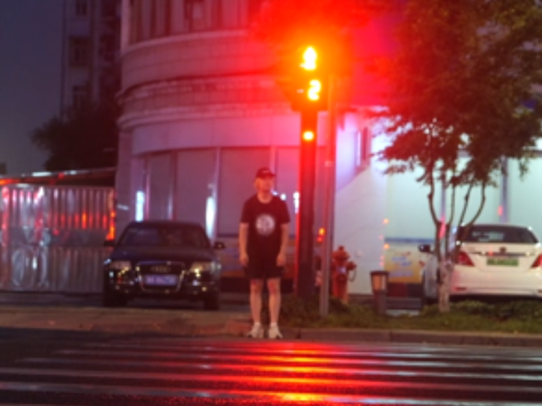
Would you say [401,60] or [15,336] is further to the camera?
[401,60]

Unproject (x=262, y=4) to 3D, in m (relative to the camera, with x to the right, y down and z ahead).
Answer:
(-0.18, -4.30, 27.16)

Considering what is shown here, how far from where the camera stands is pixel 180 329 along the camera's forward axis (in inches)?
627

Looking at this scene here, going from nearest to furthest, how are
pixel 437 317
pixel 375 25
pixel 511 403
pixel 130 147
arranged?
pixel 511 403 < pixel 437 317 < pixel 375 25 < pixel 130 147

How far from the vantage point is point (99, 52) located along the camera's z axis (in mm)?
65474

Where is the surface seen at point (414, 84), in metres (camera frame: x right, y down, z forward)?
(2.16, -1.79, 18.86)

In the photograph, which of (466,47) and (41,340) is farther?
(466,47)

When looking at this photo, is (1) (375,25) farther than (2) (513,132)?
Yes

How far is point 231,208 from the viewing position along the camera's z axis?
29834 mm

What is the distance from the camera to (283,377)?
9621 millimetres

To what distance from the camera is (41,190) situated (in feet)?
86.0

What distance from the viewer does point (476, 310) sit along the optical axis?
18.7 meters

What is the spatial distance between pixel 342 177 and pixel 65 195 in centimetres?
636

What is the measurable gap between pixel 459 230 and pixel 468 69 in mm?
3814

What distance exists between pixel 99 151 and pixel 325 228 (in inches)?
1365

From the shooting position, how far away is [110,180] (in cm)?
3436

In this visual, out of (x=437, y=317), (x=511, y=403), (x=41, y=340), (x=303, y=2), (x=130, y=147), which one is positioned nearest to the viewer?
(x=511, y=403)

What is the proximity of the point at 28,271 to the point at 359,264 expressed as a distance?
7.50 meters

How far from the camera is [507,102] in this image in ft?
60.6

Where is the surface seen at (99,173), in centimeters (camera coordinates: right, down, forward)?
(-422, -73, 3053)

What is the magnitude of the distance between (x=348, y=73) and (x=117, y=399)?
14.4 metres

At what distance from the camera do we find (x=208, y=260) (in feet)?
68.1

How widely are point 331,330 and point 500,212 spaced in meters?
13.1
